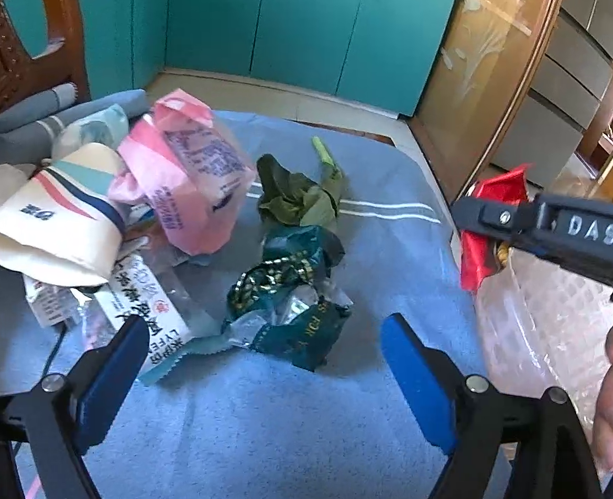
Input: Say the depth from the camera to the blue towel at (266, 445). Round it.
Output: Estimated at 14 centimetres.
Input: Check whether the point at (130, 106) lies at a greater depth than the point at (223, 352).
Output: yes
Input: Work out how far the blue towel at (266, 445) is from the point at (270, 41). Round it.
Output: I'd say 152 centimetres.
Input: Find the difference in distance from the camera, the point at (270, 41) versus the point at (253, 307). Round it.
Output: The point at (270, 41) is 108 centimetres farther back.
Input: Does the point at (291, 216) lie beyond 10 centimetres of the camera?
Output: yes
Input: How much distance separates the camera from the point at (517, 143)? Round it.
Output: It's roughly 141 centimetres from the lens.
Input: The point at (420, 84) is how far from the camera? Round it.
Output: 139 centimetres.
